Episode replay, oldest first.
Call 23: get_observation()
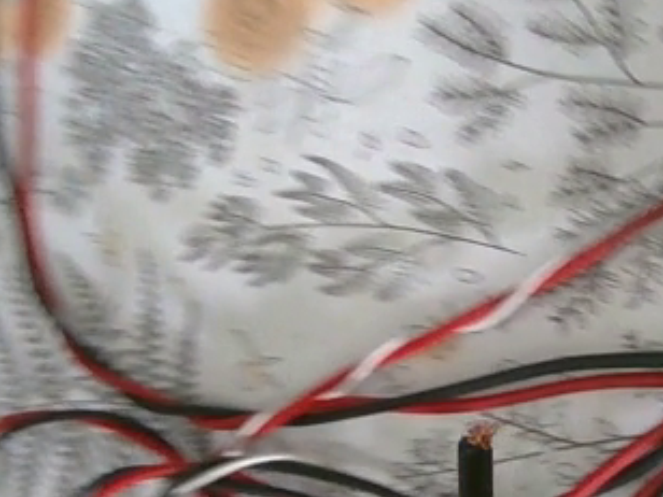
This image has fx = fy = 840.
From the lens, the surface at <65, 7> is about 30.4 cm away.
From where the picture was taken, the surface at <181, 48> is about 26.3 cm away.
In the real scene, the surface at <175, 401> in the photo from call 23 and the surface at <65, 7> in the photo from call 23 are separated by 14.2 cm, point to point.
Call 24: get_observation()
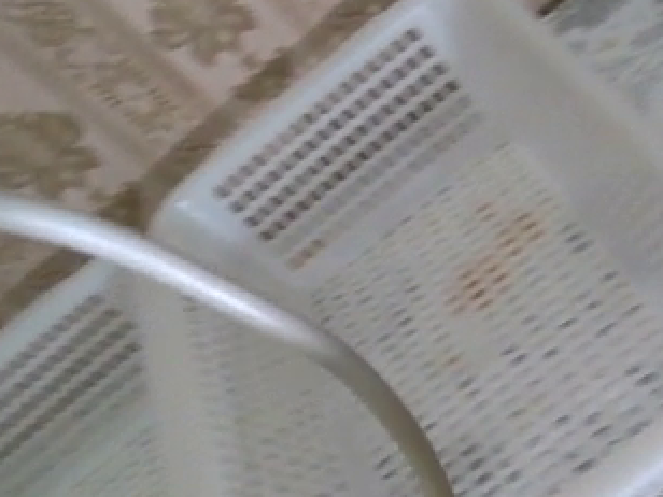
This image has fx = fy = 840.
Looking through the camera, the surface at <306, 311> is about 57.5 cm away.
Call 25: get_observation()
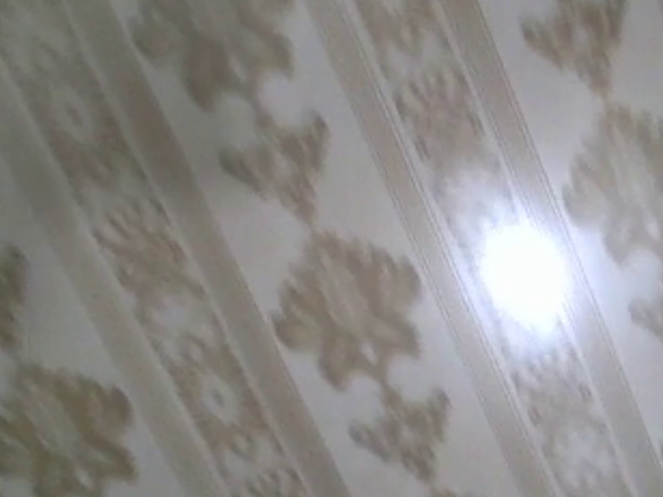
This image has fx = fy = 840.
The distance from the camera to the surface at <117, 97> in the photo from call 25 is 37.1 cm.
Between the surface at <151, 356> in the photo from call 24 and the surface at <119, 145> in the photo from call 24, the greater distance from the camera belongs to the surface at <119, 145> in the photo from call 24.
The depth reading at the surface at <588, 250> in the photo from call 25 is 37.0 cm.
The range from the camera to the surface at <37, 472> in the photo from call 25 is 39.6 cm.
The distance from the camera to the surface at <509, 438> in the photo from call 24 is 41.9 cm.
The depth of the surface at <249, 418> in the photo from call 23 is 23.0 cm.
